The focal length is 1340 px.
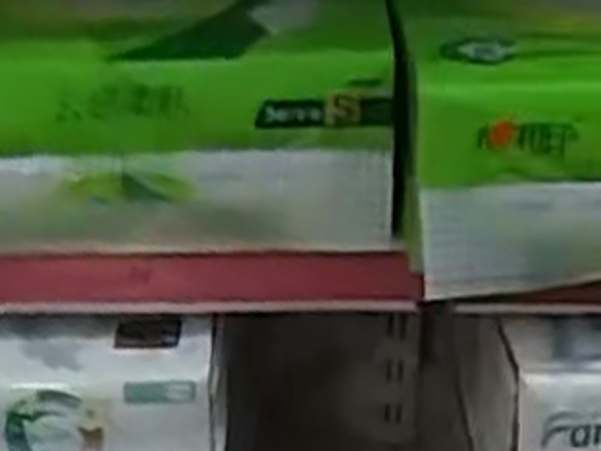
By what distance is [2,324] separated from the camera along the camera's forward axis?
69.7 centimetres

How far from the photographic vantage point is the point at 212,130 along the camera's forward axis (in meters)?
0.650

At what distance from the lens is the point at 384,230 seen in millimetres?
693

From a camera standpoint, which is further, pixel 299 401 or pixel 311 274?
pixel 299 401

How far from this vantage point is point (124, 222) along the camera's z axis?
67.4 centimetres

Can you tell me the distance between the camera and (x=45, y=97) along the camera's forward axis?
650 millimetres

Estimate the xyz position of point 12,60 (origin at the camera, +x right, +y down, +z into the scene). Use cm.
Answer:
(-14.4, -8.3, 66.2)

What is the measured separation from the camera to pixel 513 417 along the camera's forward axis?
685 millimetres

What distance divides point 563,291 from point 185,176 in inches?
7.49

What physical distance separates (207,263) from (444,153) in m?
0.143

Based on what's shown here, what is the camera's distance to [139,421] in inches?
26.44

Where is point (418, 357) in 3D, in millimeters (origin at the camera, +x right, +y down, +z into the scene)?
(93, 105, 1070)

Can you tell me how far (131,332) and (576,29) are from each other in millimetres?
274

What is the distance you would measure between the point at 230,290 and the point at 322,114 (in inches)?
4.15

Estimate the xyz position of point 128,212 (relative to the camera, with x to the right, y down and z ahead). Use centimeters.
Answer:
(-8.7, -0.6, 67.0)

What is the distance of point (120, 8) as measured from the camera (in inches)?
28.91

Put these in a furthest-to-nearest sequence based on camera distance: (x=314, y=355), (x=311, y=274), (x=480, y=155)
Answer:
1. (x=314, y=355)
2. (x=311, y=274)
3. (x=480, y=155)

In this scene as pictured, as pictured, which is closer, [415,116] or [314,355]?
[415,116]

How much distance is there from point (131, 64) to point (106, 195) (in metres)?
0.067

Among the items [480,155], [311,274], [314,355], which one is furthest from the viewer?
[314,355]

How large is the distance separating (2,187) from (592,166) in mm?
282

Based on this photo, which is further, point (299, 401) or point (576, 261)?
point (299, 401)

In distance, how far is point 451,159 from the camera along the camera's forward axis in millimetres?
616
